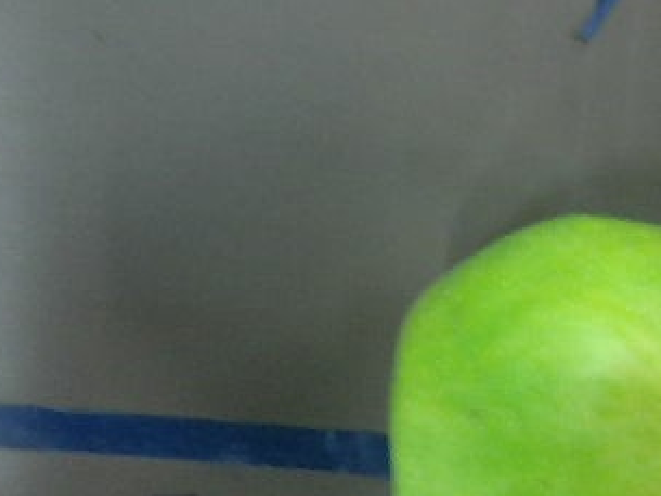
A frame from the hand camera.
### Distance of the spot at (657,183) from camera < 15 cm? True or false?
False

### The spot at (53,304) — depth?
23.8 cm

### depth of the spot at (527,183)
22.9 cm

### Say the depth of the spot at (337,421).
24.0 cm

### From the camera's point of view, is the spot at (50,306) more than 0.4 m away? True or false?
False

